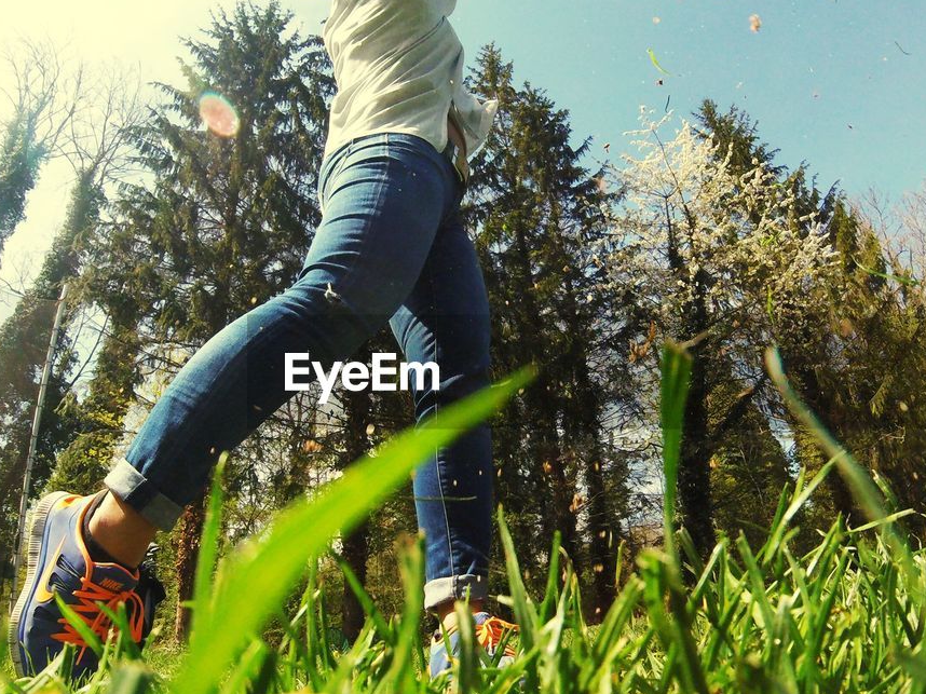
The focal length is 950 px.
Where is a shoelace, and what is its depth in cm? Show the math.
Location: (97, 614)
Edges: (51, 636), (141, 598)
Size in the image = sqrt((141 - 51)**2 + (636 - 598)**2) = 98 px
Actual size ~ 13.1 cm
Distance from the camera = focal length * actual size / size in the image = 950 * 13.1 / 98 = 127.0 cm
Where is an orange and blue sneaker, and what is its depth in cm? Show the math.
Location: (72, 586)
Edges: (69, 494), (72, 678)
Size in the image = sqrt((72 - 69)**2 + (678 - 494)**2) = 184 px
Actual size ~ 24.8 cm
Distance from the camera = focal length * actual size / size in the image = 950 * 24.8 / 184 = 128.0 cm
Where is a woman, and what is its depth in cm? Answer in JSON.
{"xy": [325, 310], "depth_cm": 143.1}
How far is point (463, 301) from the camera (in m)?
1.75
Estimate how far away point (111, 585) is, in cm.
127.6
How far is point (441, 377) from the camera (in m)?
1.69
